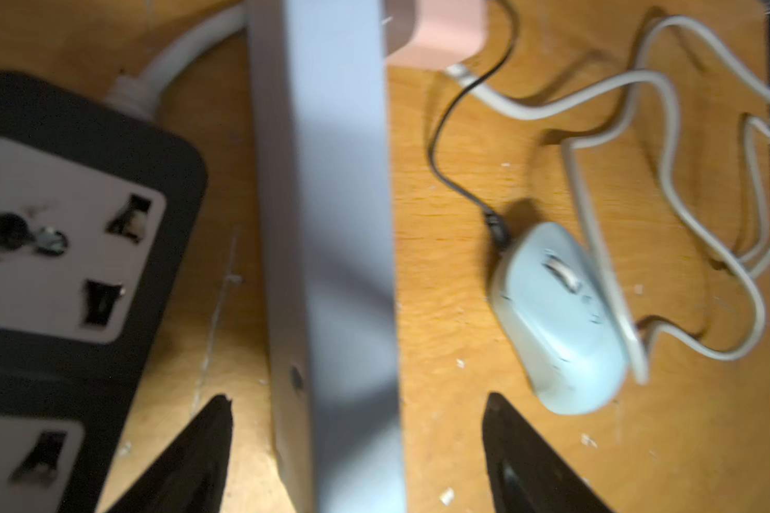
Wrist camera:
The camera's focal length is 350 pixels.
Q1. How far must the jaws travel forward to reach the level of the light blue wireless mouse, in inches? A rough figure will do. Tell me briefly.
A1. Approx. 3 inches.

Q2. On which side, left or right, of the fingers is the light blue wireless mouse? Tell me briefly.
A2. Right, that's it.

